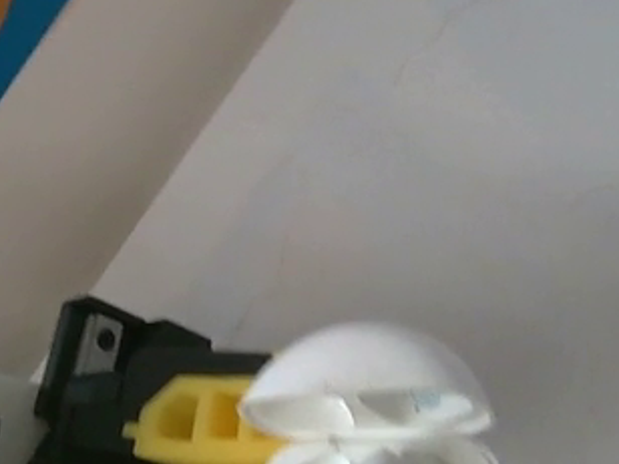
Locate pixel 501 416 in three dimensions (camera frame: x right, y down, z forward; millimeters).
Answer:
(83, 81, 342)

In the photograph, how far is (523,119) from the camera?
1.412 feet

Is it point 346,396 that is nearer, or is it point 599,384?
point 346,396

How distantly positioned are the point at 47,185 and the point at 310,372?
577 mm

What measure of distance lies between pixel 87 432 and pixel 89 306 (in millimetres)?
40

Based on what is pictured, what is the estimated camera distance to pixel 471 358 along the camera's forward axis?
1.211 feet

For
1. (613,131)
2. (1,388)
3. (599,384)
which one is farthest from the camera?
(613,131)

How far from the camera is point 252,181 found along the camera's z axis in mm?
568

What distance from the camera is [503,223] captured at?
1.315 ft

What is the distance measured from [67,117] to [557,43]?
0.401 m

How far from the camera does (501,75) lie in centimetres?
45.9

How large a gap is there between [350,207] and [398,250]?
5.6 cm

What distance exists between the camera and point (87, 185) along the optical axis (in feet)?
2.253

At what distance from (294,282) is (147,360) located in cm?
29.9

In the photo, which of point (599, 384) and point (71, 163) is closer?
point (599, 384)

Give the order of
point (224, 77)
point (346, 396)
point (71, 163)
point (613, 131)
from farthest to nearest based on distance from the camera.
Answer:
point (224, 77), point (71, 163), point (613, 131), point (346, 396)

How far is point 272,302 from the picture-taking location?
1.589ft

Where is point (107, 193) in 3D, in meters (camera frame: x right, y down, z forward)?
(-0.180, -0.033, 0.700)

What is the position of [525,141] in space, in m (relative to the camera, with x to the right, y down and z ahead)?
(0.111, -0.046, 0.421)

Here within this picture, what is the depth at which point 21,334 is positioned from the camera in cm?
68.6

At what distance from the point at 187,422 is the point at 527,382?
0.689ft

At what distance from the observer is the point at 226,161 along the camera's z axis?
0.609 meters

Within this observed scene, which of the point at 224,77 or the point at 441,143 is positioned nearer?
the point at 441,143
